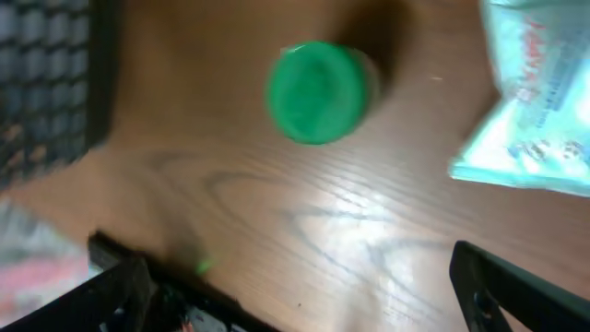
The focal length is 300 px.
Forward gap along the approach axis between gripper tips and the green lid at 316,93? 11.3 centimeters.
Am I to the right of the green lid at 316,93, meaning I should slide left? No.
